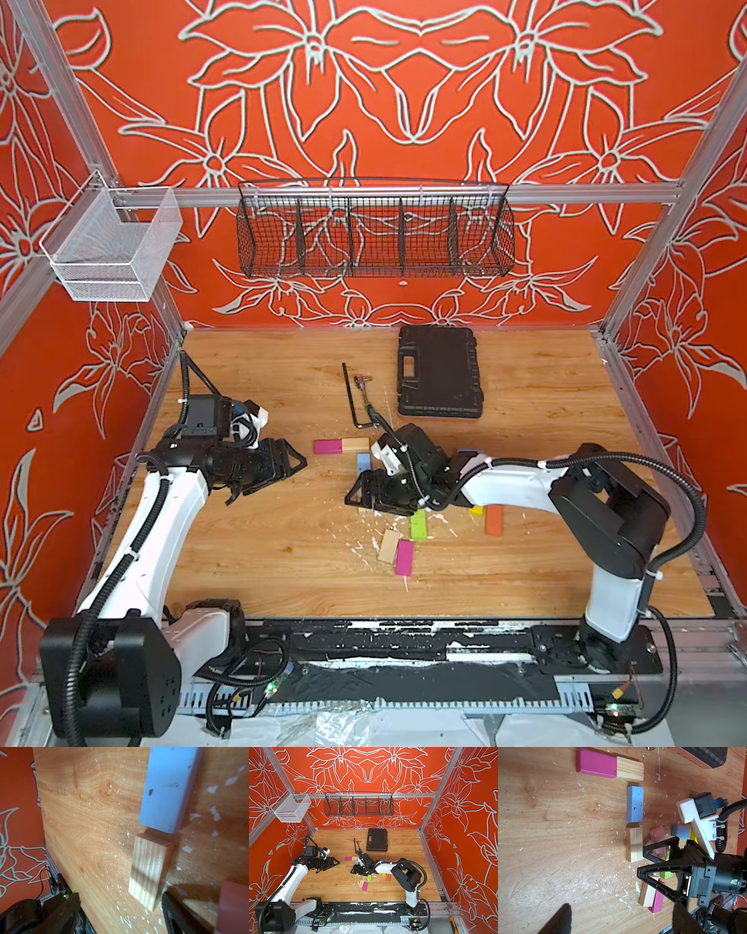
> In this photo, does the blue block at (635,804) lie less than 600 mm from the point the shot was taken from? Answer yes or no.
yes
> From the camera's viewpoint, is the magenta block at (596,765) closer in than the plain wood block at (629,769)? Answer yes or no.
yes
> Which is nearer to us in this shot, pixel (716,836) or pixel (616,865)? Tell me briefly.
Pixel (716,836), by the look of it.
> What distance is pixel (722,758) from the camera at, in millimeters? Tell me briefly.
Estimated at 349 mm.
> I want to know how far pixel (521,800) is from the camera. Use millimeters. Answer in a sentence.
I'd say 170 mm.
